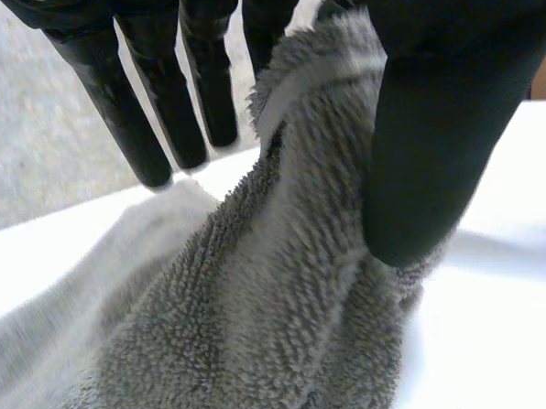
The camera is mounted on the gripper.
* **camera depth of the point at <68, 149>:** 64.7 centimeters
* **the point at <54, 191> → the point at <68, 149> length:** 8.2 centimeters
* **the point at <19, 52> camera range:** 58.4 centimeters
